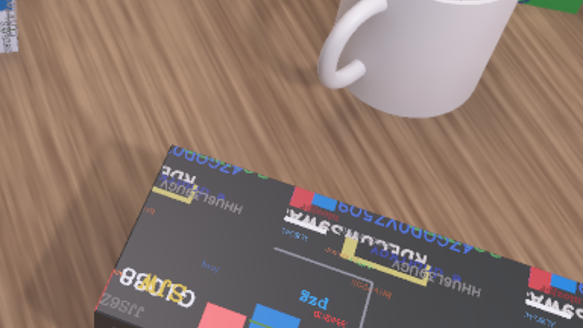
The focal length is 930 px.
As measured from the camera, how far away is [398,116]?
55.1 cm

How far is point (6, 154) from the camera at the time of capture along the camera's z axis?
19.53 inches

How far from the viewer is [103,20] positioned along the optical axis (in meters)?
0.559

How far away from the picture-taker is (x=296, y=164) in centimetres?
52.1

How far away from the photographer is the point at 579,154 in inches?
21.87

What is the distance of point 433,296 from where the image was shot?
0.425 metres

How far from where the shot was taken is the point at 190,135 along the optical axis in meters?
0.521

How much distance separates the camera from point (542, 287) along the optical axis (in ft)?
1.433

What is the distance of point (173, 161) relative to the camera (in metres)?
0.443
